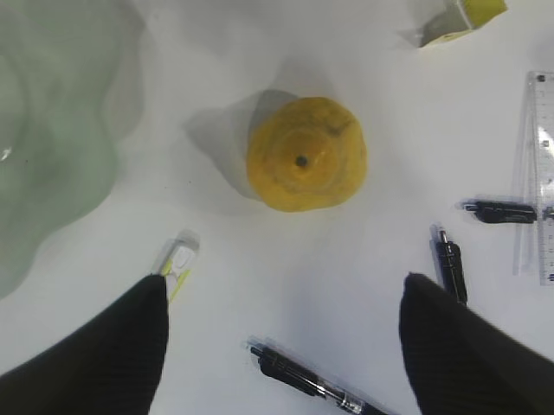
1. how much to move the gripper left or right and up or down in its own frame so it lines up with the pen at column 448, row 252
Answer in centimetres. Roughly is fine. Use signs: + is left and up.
-12, -8
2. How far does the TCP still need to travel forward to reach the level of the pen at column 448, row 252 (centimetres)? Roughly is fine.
17
